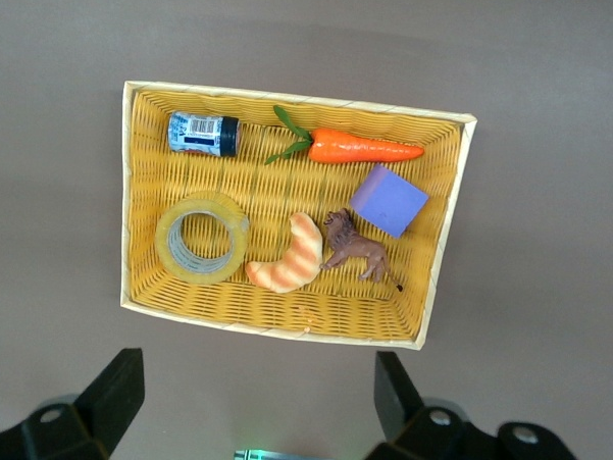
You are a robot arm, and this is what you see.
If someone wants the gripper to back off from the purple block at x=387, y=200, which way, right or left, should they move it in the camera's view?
Left
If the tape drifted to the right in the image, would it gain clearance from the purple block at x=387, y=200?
No
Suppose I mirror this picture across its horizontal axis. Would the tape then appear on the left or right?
Left
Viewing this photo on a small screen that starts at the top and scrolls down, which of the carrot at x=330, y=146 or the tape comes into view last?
The tape
